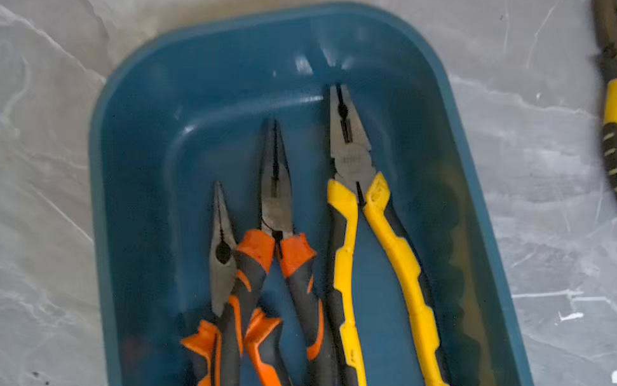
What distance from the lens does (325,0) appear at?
0.927 ft

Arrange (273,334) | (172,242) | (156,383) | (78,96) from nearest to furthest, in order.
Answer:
(156,383), (273,334), (172,242), (78,96)

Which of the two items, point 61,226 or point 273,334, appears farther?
point 61,226

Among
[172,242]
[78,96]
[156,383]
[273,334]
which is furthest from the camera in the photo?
[78,96]

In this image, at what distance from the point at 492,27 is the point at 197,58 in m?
0.19

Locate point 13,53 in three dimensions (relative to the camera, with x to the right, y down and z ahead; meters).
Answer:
(-0.183, -0.080, 0.266)

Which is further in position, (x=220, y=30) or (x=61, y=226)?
(x=61, y=226)

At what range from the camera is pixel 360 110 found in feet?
0.84

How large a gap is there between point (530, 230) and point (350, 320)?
0.394ft

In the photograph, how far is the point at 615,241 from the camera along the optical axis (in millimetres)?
251

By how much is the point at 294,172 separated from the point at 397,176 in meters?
0.06

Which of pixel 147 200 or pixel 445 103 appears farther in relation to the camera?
pixel 147 200

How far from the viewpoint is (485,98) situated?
10.64 inches

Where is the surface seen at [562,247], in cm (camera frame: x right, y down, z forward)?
(14.8, 3.0, 24.9)

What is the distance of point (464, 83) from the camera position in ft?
0.89

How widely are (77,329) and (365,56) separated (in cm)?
20.8

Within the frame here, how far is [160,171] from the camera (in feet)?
0.78

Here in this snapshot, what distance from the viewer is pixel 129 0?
0.910 ft

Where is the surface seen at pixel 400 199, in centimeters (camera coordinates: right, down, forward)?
(5.2, 0.4, 24.5)

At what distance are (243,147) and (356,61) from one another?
79 mm

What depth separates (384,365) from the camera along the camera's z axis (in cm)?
22.9

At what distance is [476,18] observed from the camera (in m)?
0.28

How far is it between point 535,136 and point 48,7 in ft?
1.03
